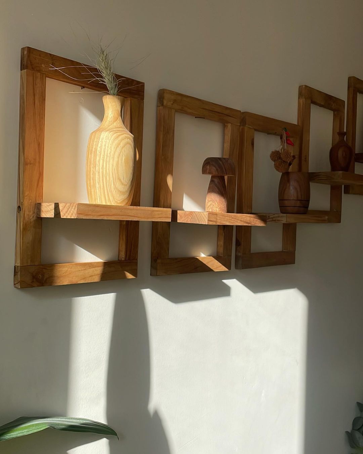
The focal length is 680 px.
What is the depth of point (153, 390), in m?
1.426
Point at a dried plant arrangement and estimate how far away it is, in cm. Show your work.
Pixel: (100, 69)
Edge pixels: (51, 65), (136, 85)
Apparent size = √((136 − 51)² + (85 − 65)²) = 87 px
True size ≈ 16.4 cm
Depth = focal length × true size / apparent size = 680 × 16.4 / 87 = 128.2 cm
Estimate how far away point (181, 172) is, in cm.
146.7
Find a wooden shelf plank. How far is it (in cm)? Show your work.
Pixel: (102, 212)
Edge pixels: (36, 209), (170, 215)
Apparent size = √((170 − 36)² + (215 − 209)²) = 134 px
True size ≈ 23.3 cm
Depth = focal length × true size / apparent size = 680 × 23.3 / 134 = 118.2 cm
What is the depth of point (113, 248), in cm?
135.2
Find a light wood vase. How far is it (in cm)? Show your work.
Pixel: (111, 158)
Edge pixels: (109, 203), (113, 96)
Apparent size = √((113 − 109)² + (203 − 96)²) = 107 px
True size ≈ 19.3 cm
Depth = focal length × true size / apparent size = 680 × 19.3 / 107 = 122.7 cm
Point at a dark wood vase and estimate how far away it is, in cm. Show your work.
Pixel: (294, 192)
Edge pixels: (293, 214), (295, 171)
Apparent size = √((295 − 293)² + (214 − 171)²) = 43 px
True size ≈ 10.0 cm
Depth = focal length × true size / apparent size = 680 × 10.0 / 43 = 158.1 cm
